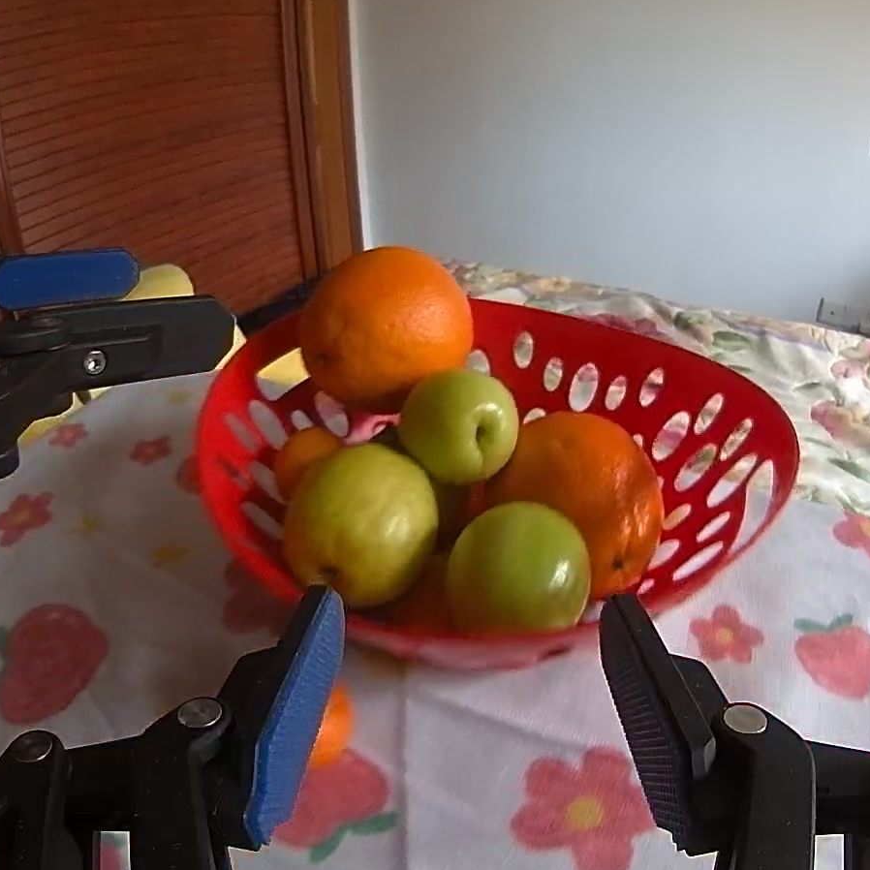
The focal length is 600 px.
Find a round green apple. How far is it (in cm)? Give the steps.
Location: (521, 562)
Edges: (447, 570), (589, 564)
Apparent size = sqrt((589 - 447)**2 + (570 - 564)**2) = 142 px
Actual size ~ 4.8 cm
Depth = focal length * actual size / apparent size = 600 * 4.8 / 142 = 20.3 cm
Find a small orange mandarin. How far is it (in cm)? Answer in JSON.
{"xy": [338, 736], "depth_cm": 19.1}
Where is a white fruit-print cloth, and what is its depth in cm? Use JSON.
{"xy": [79, 597], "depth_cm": 26.7}
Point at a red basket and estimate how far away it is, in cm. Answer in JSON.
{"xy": [709, 426], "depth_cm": 26.6}
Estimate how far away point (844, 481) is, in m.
0.75
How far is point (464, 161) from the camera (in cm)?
204.0
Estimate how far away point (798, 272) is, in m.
1.72
